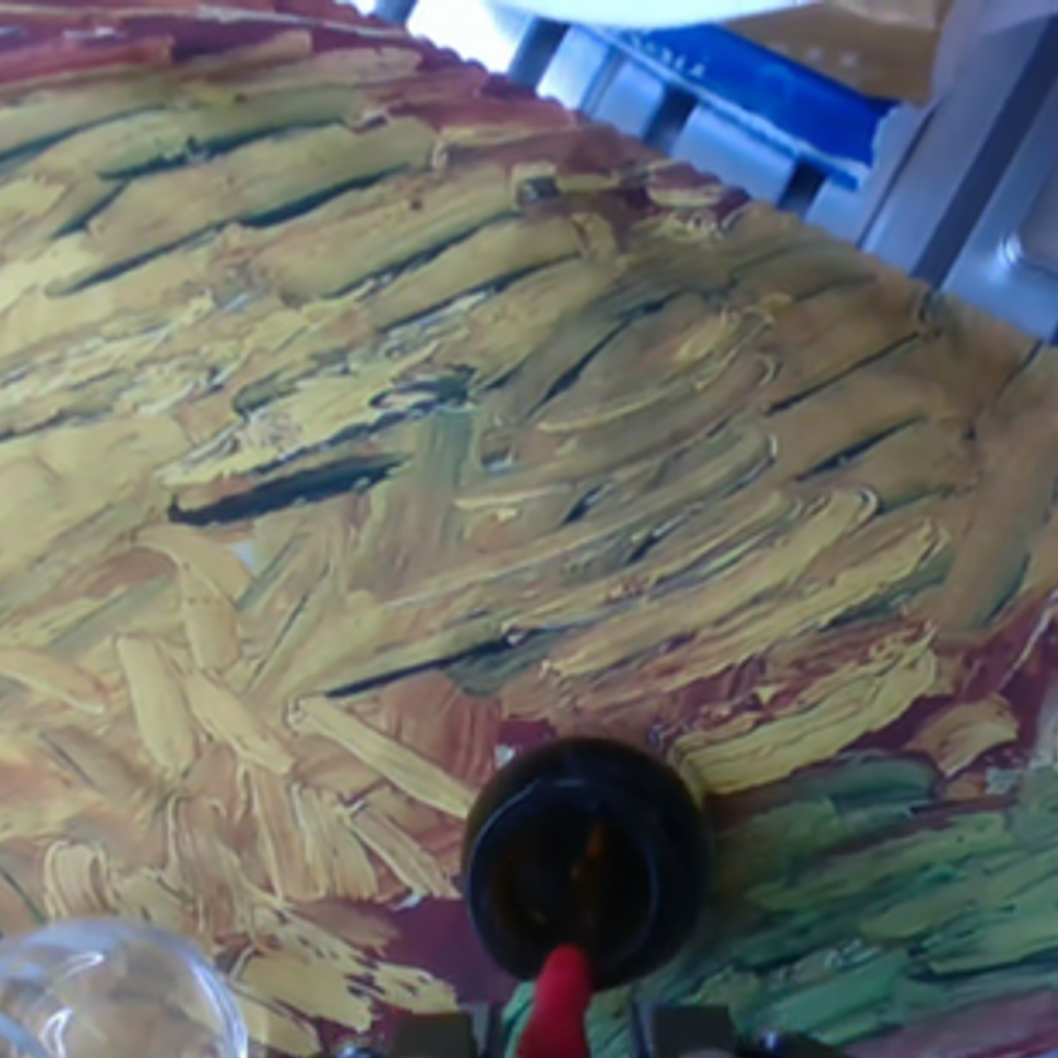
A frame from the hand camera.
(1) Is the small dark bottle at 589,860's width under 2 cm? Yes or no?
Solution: No.
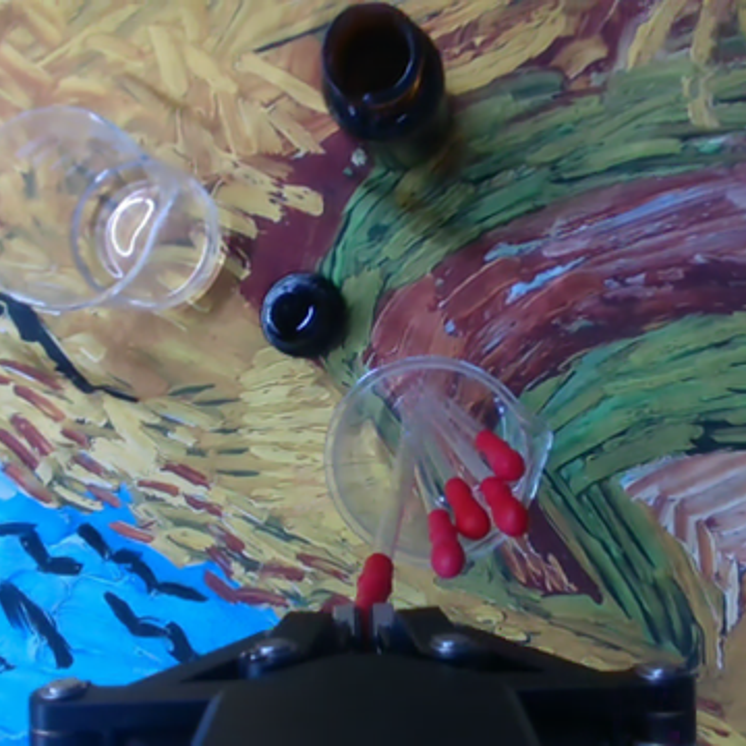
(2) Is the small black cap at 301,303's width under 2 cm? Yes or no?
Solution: No.
